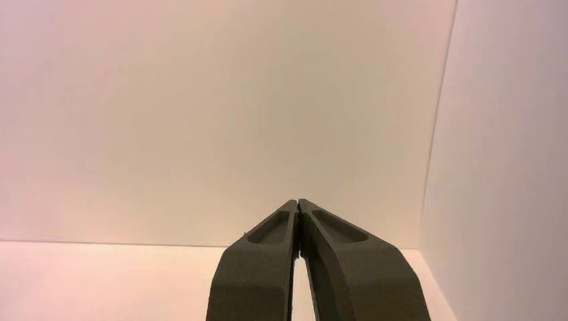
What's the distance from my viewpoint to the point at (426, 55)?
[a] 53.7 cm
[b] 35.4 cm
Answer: [a] 53.7 cm
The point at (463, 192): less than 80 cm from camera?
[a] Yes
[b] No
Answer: [a] Yes
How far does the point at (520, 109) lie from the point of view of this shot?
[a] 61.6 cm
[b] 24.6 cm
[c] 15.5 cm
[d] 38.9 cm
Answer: [d] 38.9 cm
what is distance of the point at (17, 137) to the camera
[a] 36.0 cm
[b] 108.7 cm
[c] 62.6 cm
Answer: [c] 62.6 cm
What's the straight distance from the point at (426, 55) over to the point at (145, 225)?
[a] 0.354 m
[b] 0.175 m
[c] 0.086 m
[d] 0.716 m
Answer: [d] 0.716 m
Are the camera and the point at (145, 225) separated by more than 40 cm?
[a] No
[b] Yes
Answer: [b] Yes
